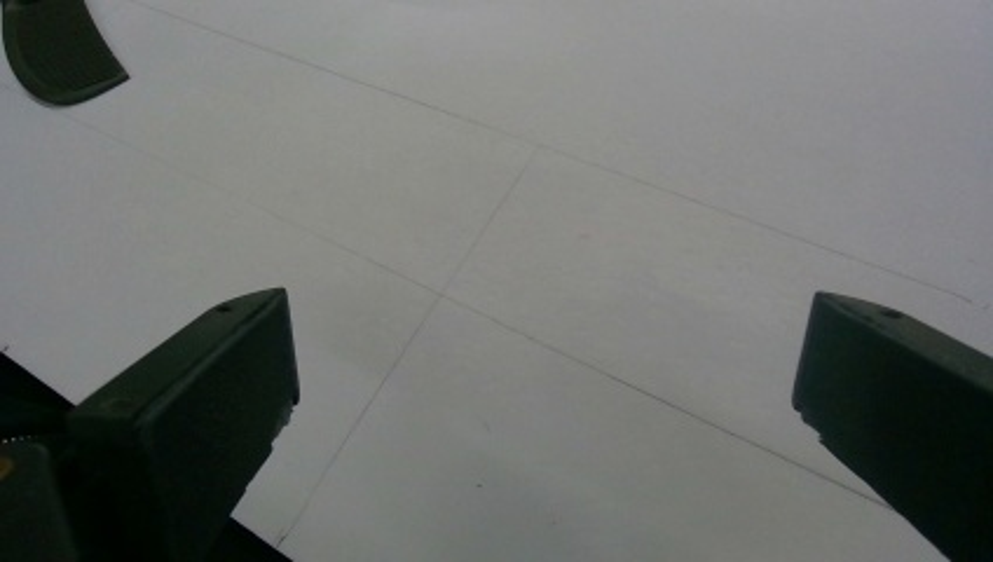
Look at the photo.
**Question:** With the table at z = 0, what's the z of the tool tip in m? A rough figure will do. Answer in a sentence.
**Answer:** The drop is 0.09 meters.

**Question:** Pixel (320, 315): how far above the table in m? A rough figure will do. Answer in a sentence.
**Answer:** Its height is 0.00 meters.

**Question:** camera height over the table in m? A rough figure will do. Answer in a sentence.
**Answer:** It's 0.19 meters up.

